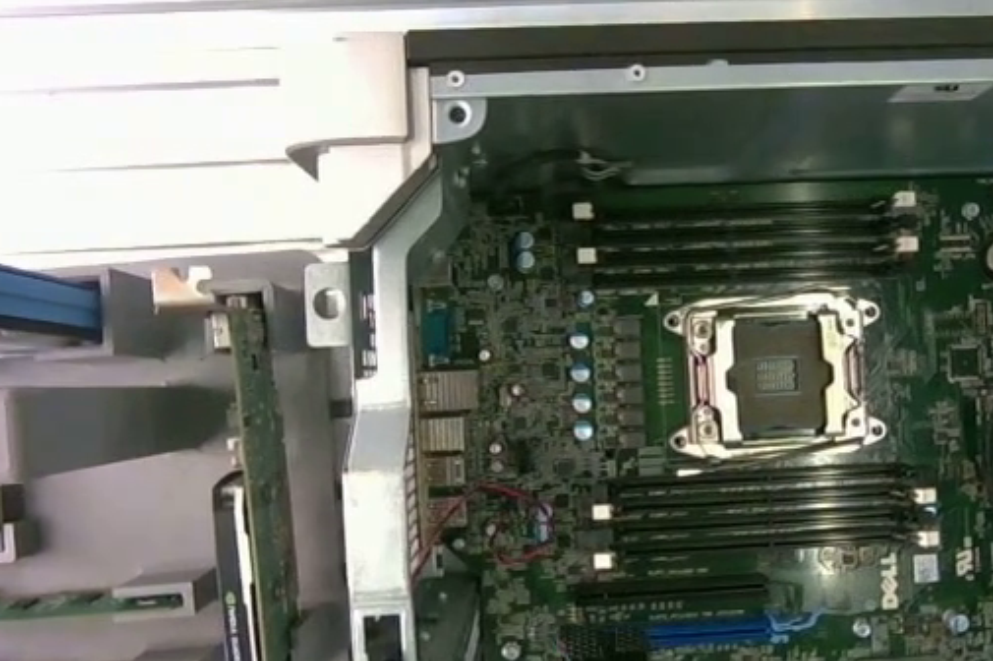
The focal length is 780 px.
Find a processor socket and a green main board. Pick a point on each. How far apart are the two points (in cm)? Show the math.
Processor socket: at (775, 368), depth ≈ 36.0 cm
Green main board: at (958, 333), depth ≈ 36.5 cm
Difference across the image ≈ 9.0 cm
Depth difference = 36.5 - 36.0 = 0.5 cm
Total distance = √(difference across the image² + depth difference²) = √(9.0² + 0.5²) = 9.0 cm
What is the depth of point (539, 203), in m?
0.361
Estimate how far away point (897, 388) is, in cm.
36.4
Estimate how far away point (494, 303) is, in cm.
35.9
